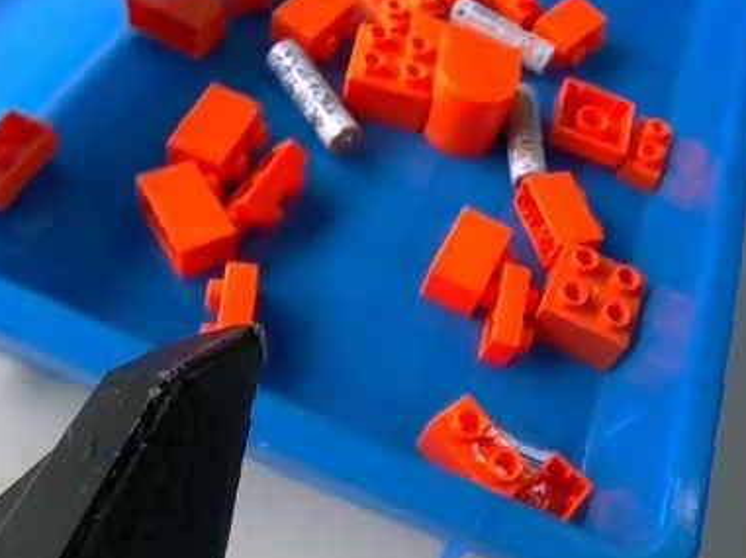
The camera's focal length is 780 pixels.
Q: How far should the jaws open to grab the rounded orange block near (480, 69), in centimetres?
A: About 2.8cm
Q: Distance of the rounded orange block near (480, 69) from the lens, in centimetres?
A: About 27.1cm
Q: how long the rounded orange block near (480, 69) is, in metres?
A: About 0.043m
